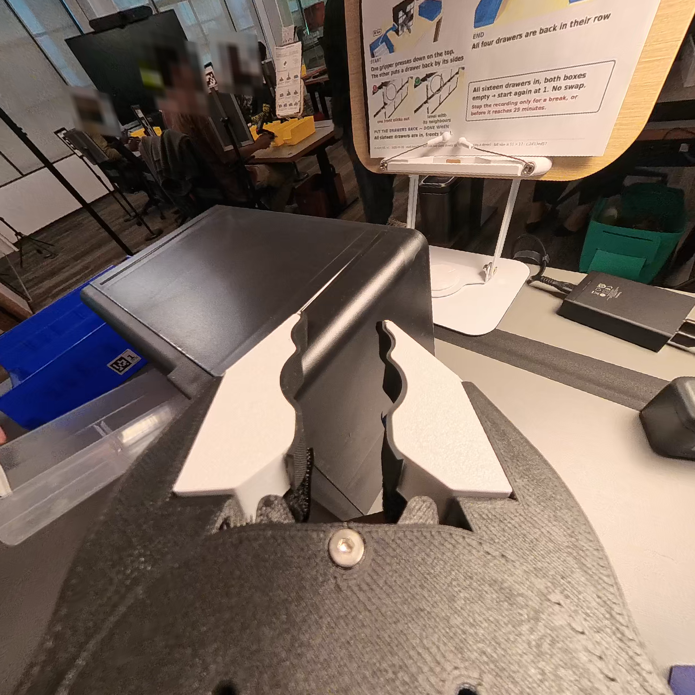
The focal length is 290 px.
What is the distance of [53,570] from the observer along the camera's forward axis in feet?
1.066

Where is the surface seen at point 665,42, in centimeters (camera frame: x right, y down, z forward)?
(24.1, -23.1, 22.1)

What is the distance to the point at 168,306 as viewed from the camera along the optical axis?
20.1 cm

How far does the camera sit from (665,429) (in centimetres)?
24.3

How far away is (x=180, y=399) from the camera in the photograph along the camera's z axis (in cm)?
27.1

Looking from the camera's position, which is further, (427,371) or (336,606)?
(427,371)

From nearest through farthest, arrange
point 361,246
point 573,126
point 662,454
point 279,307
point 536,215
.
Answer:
point 279,307, point 361,246, point 662,454, point 573,126, point 536,215

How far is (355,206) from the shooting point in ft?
8.937

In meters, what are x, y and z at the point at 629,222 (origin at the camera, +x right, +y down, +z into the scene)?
(1.284, -0.570, 1.329)

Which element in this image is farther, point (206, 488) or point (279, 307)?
point (279, 307)

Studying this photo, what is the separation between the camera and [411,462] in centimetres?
6.9

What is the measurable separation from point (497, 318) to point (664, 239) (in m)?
1.351

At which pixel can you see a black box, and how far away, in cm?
(624, 308), 32.6 cm

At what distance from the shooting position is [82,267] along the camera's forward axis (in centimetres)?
363.1

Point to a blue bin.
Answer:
(49, 357)

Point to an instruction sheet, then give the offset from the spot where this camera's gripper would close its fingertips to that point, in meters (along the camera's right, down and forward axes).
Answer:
[500, 87], offset (0.157, -0.251, 0.145)

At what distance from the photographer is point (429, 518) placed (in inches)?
2.30

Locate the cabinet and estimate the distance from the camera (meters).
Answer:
[225, 286], 0.200 meters

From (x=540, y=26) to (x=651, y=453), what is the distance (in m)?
0.388

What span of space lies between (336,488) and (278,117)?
10.384ft

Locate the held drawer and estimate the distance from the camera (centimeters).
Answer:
(75, 462), 21.6 centimeters

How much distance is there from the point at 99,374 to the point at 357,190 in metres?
3.018
